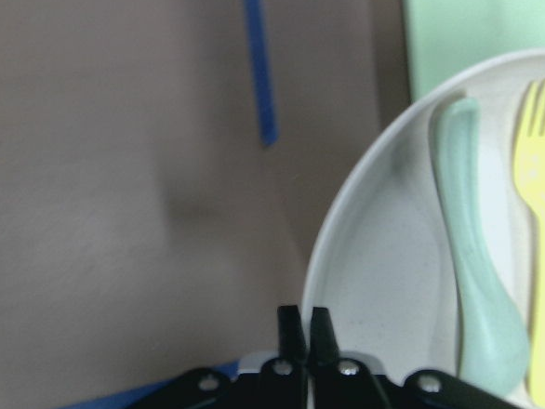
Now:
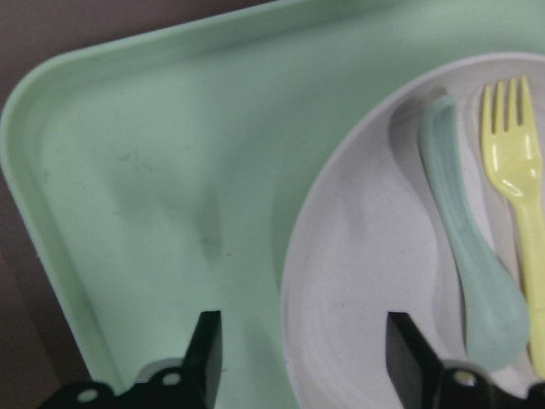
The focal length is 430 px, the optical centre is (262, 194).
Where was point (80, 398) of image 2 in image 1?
on the gripper
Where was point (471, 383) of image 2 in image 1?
on the gripper
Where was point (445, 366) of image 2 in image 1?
on the gripper
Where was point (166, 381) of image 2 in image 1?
on the gripper
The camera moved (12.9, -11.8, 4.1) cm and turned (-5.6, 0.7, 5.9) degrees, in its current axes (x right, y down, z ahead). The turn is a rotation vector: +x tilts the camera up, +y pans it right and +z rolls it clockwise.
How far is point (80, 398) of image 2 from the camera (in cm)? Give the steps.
Match in image 1: it moves with the camera, so can't triangulate
Depth by eye ≈ 10.1 cm
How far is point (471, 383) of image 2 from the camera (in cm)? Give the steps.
Match in image 1: it moves with the camera, so can't triangulate
Depth by eye ≈ 10.8 cm
